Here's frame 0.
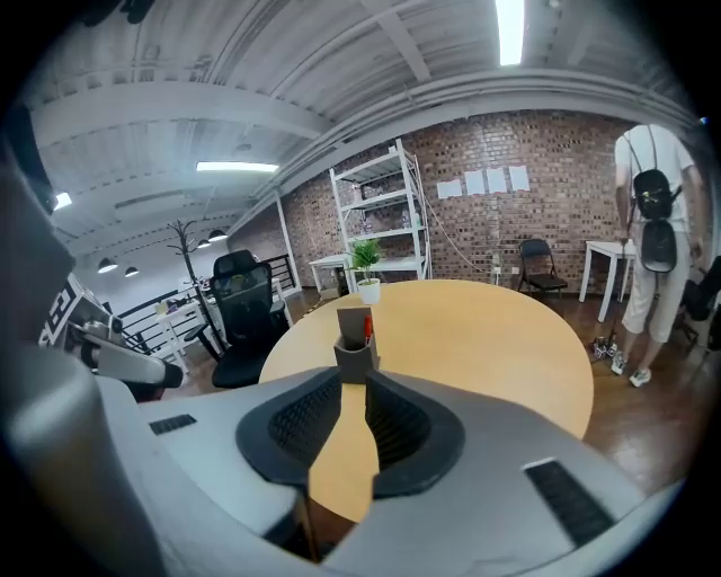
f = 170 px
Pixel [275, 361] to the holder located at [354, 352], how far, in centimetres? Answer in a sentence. I get 30.5 centimeters.
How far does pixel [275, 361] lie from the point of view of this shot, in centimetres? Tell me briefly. Looks like 48.4 centimeters.
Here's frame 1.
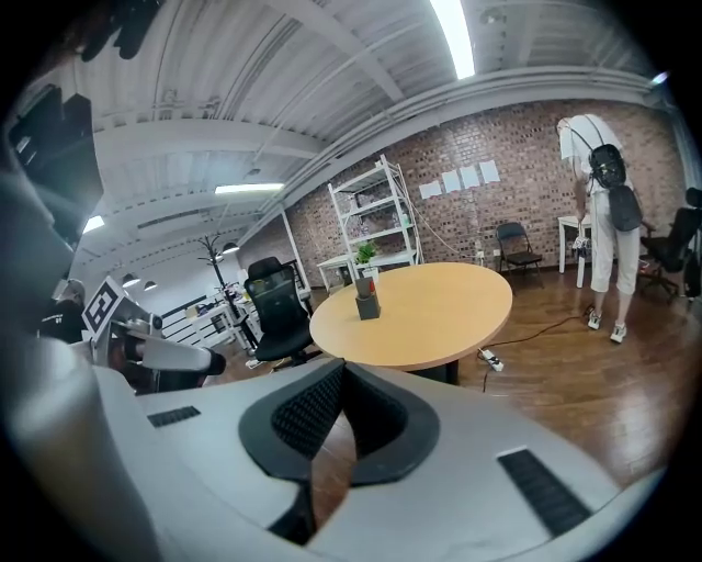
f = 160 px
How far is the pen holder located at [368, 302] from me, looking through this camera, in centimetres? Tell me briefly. Looks like 65.5 centimeters.
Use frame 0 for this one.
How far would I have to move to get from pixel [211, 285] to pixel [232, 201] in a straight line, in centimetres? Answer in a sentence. My estimate is 404.1 centimeters.
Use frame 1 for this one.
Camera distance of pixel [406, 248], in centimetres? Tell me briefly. Maybe 265.8 centimeters.
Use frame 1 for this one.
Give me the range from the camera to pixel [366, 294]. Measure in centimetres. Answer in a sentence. I'd estimate 70.3 centimeters.
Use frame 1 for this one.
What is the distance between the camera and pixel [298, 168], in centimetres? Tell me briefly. About 310.1 centimeters from the camera.
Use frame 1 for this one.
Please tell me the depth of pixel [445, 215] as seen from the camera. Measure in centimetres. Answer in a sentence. I'd say 212.4 centimeters.
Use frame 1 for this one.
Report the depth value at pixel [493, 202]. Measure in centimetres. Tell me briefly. 167.3 centimeters, roughly.
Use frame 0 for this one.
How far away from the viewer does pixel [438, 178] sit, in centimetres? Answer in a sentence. That's 182.1 centimeters.
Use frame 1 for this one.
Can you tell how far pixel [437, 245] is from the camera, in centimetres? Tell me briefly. 235.1 centimeters from the camera.
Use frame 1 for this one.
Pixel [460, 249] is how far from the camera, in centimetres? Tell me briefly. 217.0 centimeters or so.
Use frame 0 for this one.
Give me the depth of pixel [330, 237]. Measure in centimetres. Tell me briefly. 311.8 centimeters, roughly.
